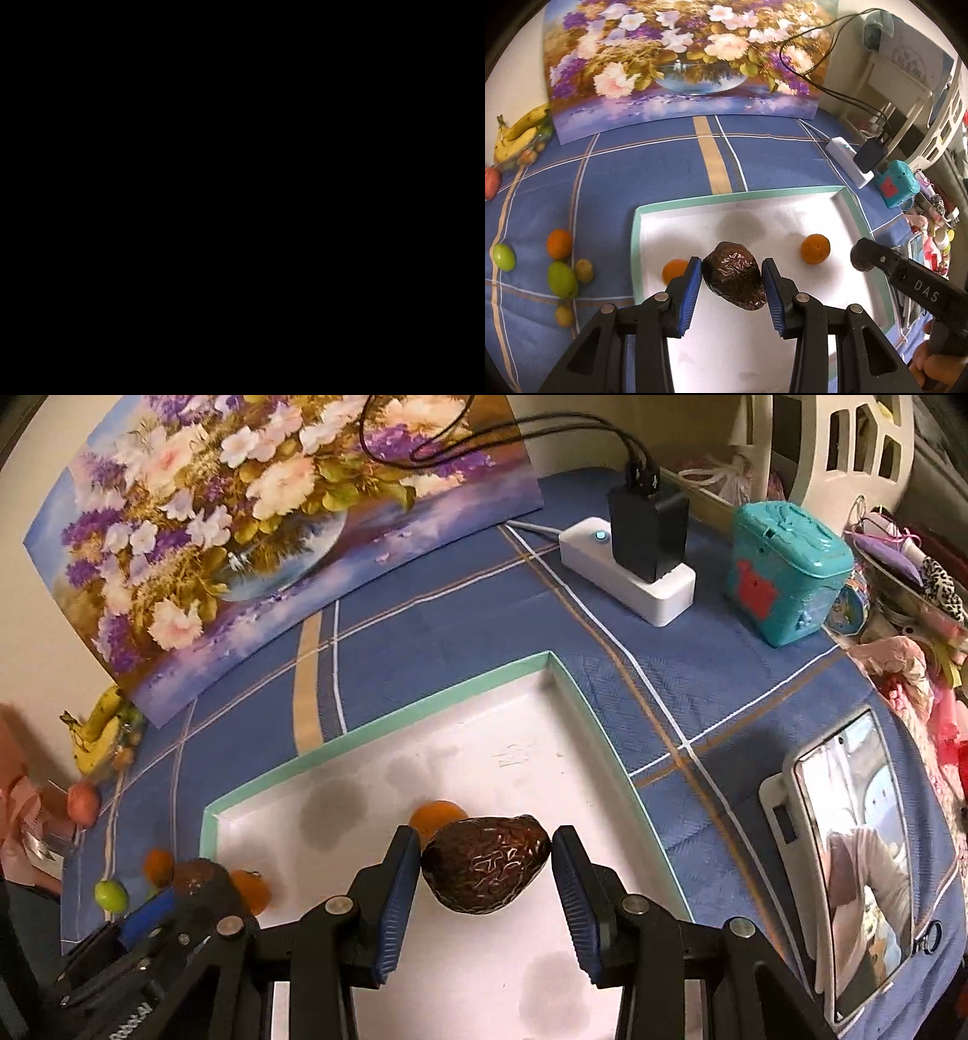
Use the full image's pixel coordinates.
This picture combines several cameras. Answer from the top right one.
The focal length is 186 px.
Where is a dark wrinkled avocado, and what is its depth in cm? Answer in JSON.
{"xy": [733, 283], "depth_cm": 10.7}
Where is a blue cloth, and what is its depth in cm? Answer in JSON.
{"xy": [653, 169], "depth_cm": 23.6}
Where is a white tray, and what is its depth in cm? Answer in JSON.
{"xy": [767, 221], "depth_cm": 22.5}
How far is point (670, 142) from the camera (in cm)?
26.9
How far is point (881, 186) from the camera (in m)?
0.30
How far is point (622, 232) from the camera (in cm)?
18.9
